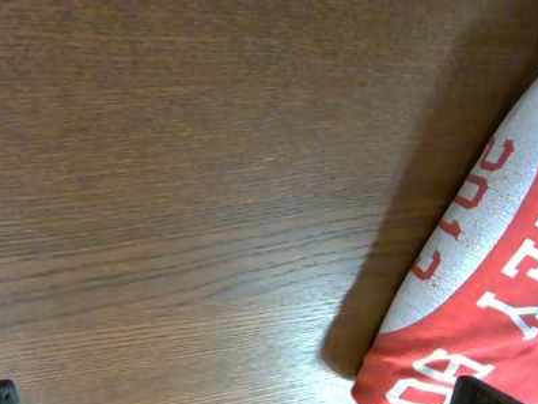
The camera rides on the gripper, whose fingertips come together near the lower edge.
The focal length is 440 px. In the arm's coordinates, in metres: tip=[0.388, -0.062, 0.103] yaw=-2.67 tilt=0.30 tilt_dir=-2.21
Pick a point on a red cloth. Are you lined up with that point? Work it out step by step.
Red cloth: pixel (531, 310)
Going straight down, the gripper lands at: (169, 243)
Gap right in the image ≈ 0.188 m
Gap up in the image ≈ -0.043 m
Image right, in the arm's axes = (cos(yaw), sin(yaw)) = (cos(-2.67), sin(-2.67)) = (-0.891, -0.454)
Image up, in the arm's axes = (-sin(yaw), cos(yaw)) = (0.454, -0.891)
Move = gap right · image right + gap up · image up = 0.188 · (-0.891, -0.454) + (-0.043) · (0.454, -0.891) = (-0.187, -0.047) m
Target = tip + move = (0.388, -0.062) + (-0.187, -0.047) = (0.201, -0.109) m
Distance to move = √((-0.187)² + (-0.047)²) = 0.193 m
Lined up (within 0.02 m)? 0.193 ≥ 0.02, so no
